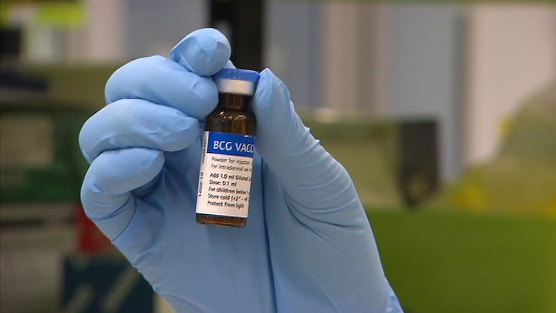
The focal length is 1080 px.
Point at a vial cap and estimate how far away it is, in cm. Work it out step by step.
Location: (236, 80)
Opposite edges: (213, 79), (258, 80)
Size in the image = √((258 − 213)² + (80 − 79)²) = 45 px
Real size ≈ 1.3 cm
Distance from the camera = focal length × real size ÷ size in the image = 1080 × 1.3 ÷ 45 = 31.2 cm
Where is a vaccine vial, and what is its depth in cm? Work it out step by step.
Location: (228, 152)
Opposite edges: (220, 224), (237, 70)
Size in the image = √((237 − 220)² + (224 − 70)²) = 155 px
Real size ≈ 4.4 cm
Distance from the camera = focal length × real size ÷ size in the image = 1080 × 4.4 ÷ 155 = 30.7 cm
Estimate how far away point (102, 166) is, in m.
0.32
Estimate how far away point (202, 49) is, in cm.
30.6
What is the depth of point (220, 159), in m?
0.30
